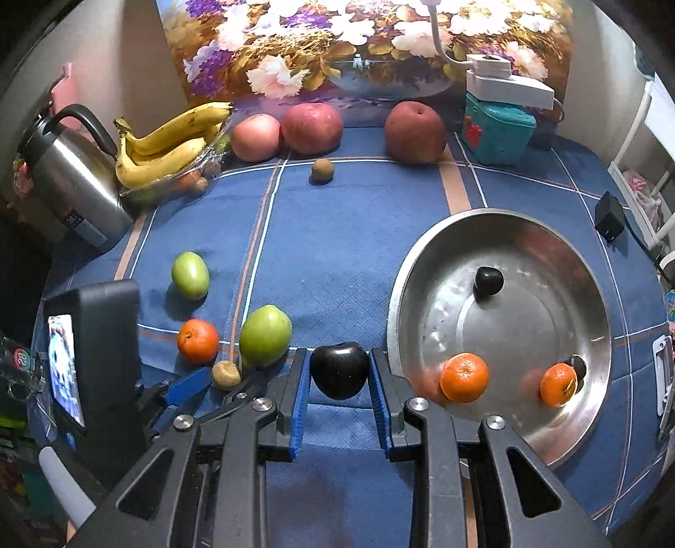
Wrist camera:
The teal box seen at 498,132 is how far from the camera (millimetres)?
It's roughly 216 millimetres from the lens.
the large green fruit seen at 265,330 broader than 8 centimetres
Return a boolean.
false
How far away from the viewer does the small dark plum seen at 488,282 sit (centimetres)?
Estimated at 18.8 centimetres.
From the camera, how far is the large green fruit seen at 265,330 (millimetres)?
The camera is 181 millimetres from the large green fruit seen at 265,330.
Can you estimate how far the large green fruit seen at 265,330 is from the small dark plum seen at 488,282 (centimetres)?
Straight line: 18.0 centimetres.
